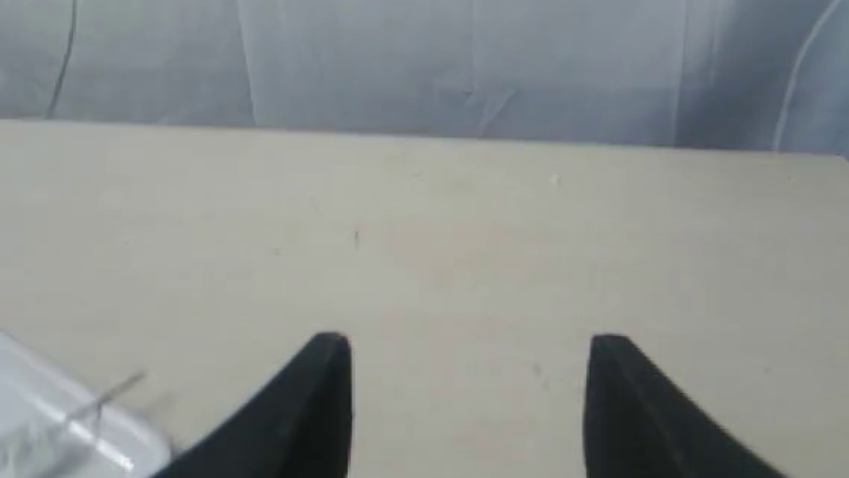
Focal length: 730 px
the white tray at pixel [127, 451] along-axis distance ahead of gripper - 18.8 cm
the white tray above/below tool axis (wrist cam) - down: 16.8 cm
lateral correction for the white tray - left
